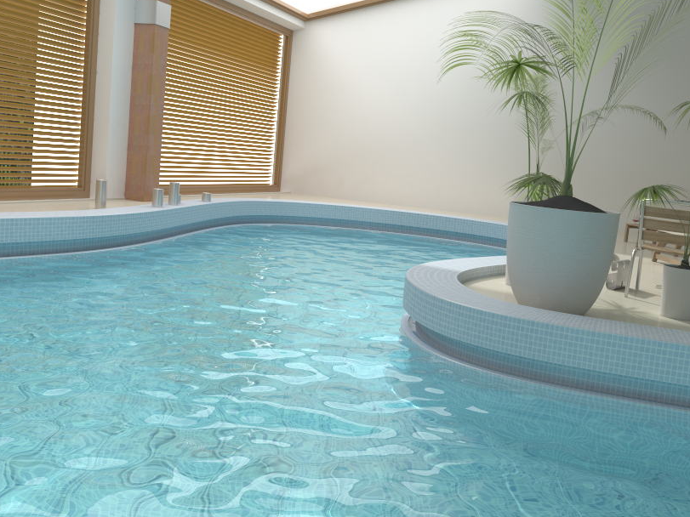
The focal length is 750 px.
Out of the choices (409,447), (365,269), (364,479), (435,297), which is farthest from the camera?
(365,269)

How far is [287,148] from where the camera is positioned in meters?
14.2

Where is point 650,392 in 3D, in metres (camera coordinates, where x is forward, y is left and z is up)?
(3.82, -1.56, -0.68)

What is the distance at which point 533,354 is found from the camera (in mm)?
3917

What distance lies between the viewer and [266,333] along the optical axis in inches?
178

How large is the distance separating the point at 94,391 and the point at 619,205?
10.6m

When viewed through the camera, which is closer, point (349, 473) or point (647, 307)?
point (349, 473)

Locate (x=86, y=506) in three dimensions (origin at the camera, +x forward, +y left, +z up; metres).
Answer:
(2.28, 0.76, -0.73)

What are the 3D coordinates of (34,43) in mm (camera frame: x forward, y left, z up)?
(8530, 3480, 2411)

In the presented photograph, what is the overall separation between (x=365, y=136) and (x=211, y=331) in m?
9.64

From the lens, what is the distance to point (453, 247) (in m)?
10.0

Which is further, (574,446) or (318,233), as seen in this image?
(318,233)

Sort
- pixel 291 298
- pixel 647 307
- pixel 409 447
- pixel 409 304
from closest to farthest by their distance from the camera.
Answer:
1. pixel 409 447
2. pixel 409 304
3. pixel 647 307
4. pixel 291 298

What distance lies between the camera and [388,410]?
11.0 ft

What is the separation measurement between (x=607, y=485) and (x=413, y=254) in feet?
20.2

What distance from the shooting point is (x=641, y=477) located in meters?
2.83

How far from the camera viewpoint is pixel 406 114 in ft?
43.8

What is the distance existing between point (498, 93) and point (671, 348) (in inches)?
381

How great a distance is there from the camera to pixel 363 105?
1361cm

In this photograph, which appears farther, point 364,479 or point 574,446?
point 574,446

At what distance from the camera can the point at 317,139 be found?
551 inches

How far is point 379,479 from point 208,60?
33.7ft

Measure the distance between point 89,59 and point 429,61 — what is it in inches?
242
